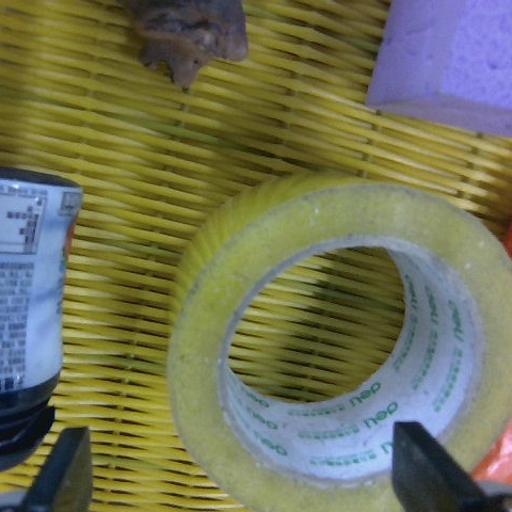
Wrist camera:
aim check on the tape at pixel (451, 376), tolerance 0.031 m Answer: no
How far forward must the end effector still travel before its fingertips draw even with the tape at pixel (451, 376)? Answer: 0.006 m
